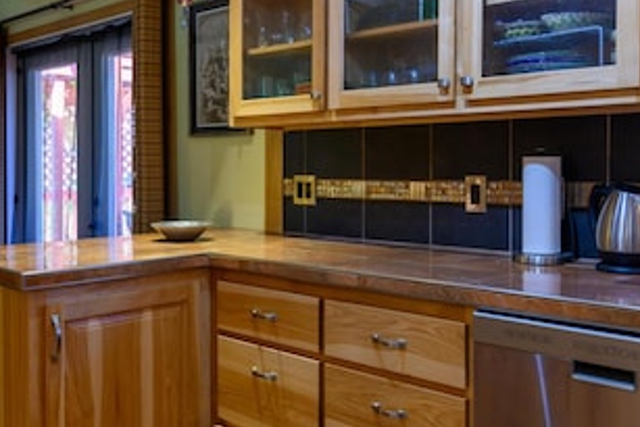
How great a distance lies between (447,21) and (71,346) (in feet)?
4.31

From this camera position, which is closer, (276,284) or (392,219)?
(276,284)

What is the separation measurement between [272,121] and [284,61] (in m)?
0.21

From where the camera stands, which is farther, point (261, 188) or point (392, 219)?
point (261, 188)

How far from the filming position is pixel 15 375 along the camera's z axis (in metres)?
1.86

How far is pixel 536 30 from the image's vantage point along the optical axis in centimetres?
193

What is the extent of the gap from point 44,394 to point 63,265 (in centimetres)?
33

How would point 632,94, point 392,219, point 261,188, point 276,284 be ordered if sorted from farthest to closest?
point 261,188
point 392,219
point 276,284
point 632,94

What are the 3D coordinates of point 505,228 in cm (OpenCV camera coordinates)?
(54, 4, 221)

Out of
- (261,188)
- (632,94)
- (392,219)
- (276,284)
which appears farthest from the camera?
(261,188)

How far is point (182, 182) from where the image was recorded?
3.33m

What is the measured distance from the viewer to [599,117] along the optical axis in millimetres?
2042

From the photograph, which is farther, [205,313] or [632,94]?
[205,313]

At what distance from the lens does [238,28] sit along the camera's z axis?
2.65m

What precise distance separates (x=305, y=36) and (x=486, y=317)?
4.30ft

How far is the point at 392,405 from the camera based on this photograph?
1772 millimetres

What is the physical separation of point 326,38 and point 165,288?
916 millimetres

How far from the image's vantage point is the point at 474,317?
1.61 meters

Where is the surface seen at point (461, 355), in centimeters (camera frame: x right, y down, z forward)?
(31, 31, 164)

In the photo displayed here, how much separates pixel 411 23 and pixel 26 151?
3266 mm

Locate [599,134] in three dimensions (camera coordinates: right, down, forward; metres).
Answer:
(0.75, -0.21, 2.05)

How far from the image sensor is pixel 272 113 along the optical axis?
2528 millimetres

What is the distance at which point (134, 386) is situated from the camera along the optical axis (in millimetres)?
2053
